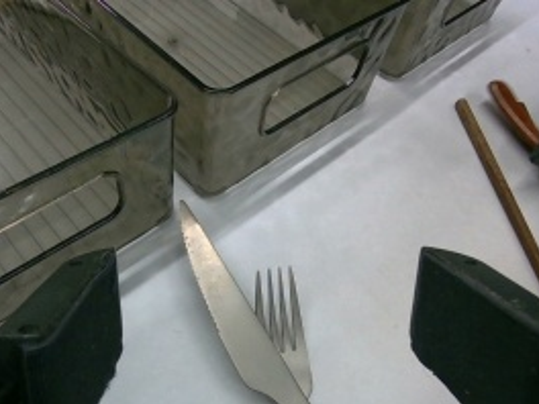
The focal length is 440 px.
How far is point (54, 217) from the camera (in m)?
0.237
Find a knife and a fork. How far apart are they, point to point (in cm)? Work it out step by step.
Knife: pixel (258, 362), depth ~ 19.5 cm
Fork: pixel (282, 323), depth ~ 21.9 cm
Difference across the image ~ 1.9 cm
Depth difference = 21.9 - 19.5 = 2.4 cm
Distance = sqrt(difference across the image**2 + depth difference**2) = sqrt(1.9**2 + 2.4**2) = 3.1 cm
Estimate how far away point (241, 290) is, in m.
0.209
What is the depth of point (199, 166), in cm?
23.7
